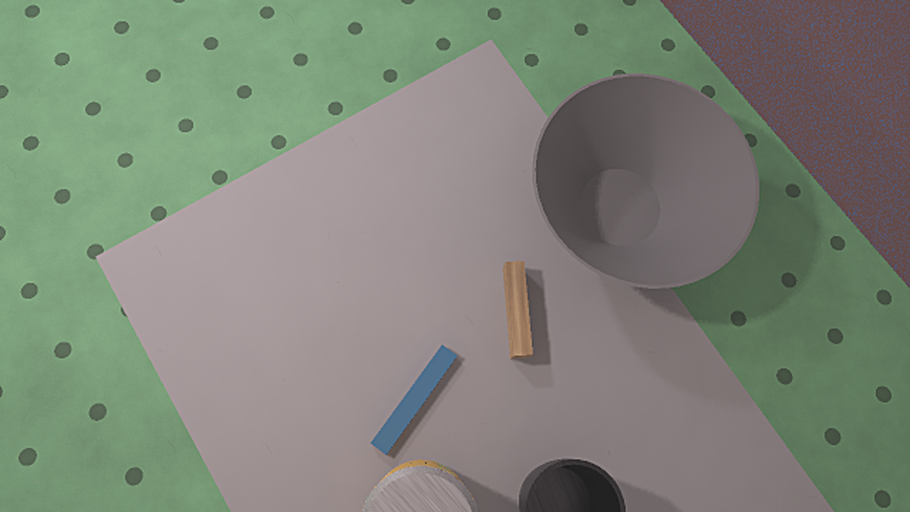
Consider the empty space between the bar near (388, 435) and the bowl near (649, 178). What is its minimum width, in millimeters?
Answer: 121
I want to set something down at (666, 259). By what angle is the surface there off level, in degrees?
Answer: 54
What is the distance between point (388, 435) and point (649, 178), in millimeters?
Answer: 305
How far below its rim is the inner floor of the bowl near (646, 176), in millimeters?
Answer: 70
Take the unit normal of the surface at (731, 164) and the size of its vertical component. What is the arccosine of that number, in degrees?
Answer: 57
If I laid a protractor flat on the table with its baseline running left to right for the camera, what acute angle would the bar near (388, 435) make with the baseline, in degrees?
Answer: 54
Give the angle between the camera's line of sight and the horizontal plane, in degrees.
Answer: 75
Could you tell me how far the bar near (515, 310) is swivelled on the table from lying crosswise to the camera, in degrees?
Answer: 86
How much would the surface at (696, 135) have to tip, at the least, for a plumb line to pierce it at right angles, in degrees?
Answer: 55
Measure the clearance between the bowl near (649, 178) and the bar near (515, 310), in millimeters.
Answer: 41
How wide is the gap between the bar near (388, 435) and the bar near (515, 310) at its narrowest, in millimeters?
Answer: 43
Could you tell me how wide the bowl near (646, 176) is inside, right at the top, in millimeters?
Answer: 167
